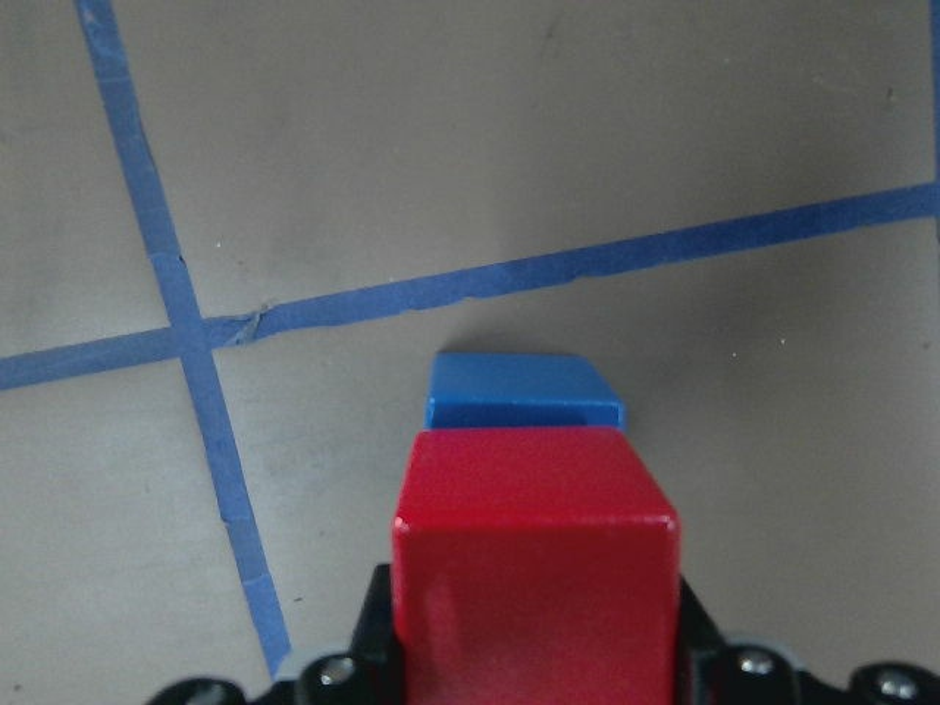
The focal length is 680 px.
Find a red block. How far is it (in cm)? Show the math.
Location: (536, 535)
Endpoints: (392, 566), (677, 566)
Size in pixels = 677 − 392 = 285 px
True size ≈ 5.1 cm
Depth = focal length × true size / size in pixels = 680 × 5.1 / 285 = 12.2 cm
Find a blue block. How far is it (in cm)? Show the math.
Location: (481, 389)
Endpoints: (429, 390), (613, 391)
Size in pixels = √((613 − 429)² + (391 − 390)²) = 184 px
True size ≈ 4.8 cm
Depth = focal length × true size / size in pixels = 680 × 4.8 / 184 = 17.7 cm
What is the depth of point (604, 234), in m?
0.21
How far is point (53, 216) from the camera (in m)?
0.20
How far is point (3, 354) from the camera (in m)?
0.21
